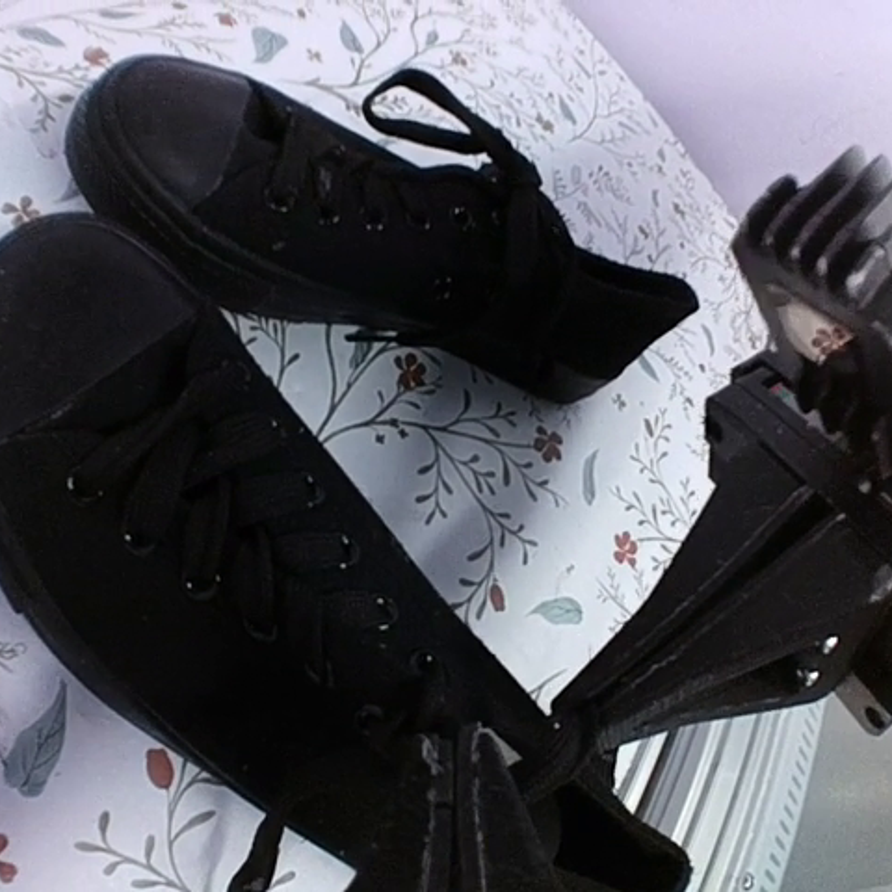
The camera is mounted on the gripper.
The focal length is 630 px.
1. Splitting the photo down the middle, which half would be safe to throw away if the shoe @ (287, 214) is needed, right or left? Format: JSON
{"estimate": "right"}
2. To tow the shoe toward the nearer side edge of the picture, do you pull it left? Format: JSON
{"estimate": "yes"}
